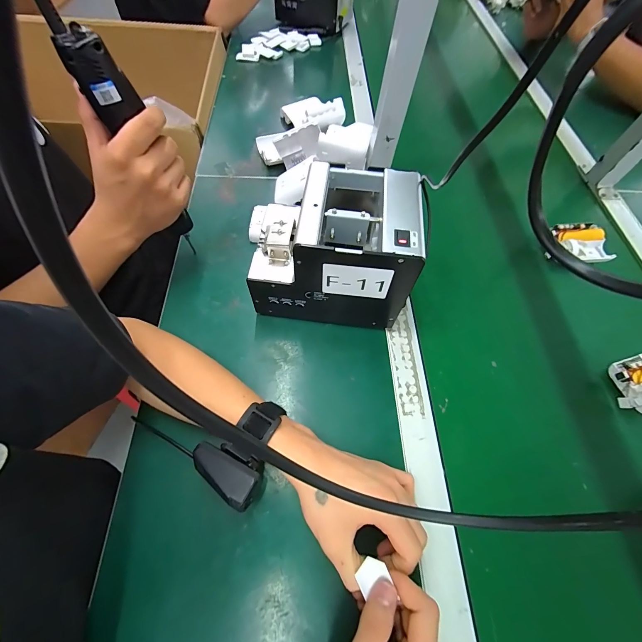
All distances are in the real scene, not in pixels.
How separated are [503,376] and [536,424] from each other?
6.4 cm

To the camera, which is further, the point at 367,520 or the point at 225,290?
the point at 225,290

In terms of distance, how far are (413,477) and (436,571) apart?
3.10 inches

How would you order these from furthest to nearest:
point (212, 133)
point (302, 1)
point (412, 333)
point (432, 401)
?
point (302, 1) > point (212, 133) > point (412, 333) > point (432, 401)

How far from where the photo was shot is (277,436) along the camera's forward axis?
28.9 cm

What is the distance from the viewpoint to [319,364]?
0.384 metres

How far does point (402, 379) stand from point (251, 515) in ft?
0.735

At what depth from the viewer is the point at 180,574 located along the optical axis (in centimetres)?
28.0

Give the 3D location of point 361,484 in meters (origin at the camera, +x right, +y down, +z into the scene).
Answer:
(0.036, 0.144, 0.268)

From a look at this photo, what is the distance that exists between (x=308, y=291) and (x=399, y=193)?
0.140 meters

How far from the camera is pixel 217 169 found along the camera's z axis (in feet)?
1.789

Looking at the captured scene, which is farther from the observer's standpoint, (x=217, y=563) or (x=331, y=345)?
(x=331, y=345)

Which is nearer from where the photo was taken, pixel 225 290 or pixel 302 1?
pixel 225 290

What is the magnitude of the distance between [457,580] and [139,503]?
313mm

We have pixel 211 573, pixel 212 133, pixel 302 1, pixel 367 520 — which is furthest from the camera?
pixel 302 1

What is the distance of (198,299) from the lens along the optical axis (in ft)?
1.345

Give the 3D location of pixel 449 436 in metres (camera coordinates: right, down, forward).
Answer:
(0.151, 0.135, 0.357)

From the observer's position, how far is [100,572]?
27.0 centimetres

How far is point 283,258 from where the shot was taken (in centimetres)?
35.0

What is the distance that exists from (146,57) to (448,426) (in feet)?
3.451

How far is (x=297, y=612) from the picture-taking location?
0.886 ft

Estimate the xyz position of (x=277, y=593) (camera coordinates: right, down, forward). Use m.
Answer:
(-0.040, 0.248, 0.277)

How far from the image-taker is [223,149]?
0.621 metres
